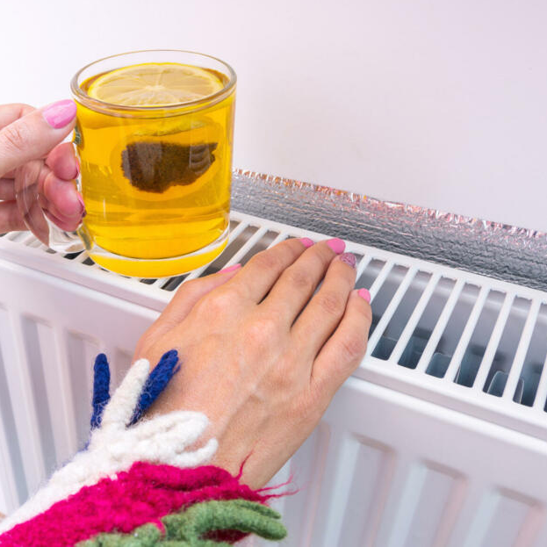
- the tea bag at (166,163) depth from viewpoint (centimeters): 41.1
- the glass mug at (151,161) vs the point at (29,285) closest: glass mug at (151,161)
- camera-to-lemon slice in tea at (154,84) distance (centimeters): 41.9
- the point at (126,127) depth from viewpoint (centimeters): 40.6
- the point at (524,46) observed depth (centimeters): 41.1
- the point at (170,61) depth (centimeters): 44.6
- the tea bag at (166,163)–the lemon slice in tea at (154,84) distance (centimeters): 3.8
